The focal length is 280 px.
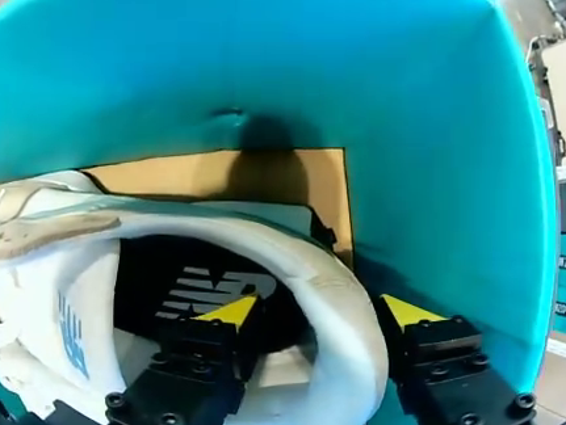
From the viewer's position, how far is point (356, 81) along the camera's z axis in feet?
0.300

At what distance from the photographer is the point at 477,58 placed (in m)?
0.055

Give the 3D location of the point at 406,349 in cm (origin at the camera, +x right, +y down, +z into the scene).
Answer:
(3.6, 4.3, 7.1)

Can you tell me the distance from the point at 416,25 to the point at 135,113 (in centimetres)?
10.6

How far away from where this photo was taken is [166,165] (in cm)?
16.0

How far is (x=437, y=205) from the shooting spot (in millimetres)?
88

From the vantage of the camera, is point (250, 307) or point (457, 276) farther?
point (250, 307)

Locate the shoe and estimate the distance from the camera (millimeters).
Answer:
(317, 307), 65 millimeters

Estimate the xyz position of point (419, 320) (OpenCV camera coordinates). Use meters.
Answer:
(0.044, 0.037, 0.079)

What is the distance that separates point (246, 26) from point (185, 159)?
0.115 m

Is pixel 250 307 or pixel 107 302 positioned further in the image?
pixel 250 307

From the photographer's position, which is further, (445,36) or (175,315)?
(175,315)

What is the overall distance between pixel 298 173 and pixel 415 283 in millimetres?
97

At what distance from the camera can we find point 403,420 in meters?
0.115

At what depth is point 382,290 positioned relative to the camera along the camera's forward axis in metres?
0.142

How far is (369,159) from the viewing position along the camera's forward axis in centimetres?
13.9

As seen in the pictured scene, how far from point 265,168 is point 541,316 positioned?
0.157 meters

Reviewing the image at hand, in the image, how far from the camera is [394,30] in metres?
0.061
